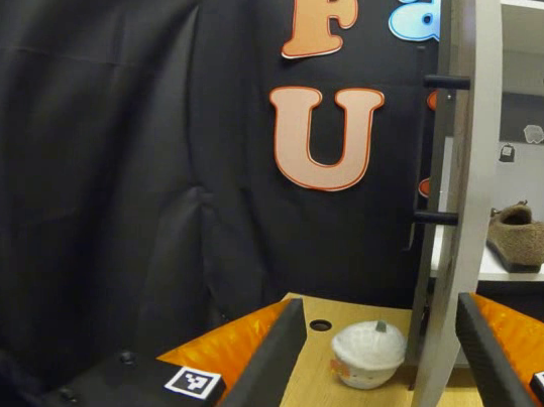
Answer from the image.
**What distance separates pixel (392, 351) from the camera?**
Pixel (392, 351) sits about 53.7 cm away.

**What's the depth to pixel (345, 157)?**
Roughly 93.2 cm.

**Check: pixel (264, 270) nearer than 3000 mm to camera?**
Yes

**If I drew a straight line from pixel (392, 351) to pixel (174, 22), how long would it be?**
About 119.2 cm, straight-line.

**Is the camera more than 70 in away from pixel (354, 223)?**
No

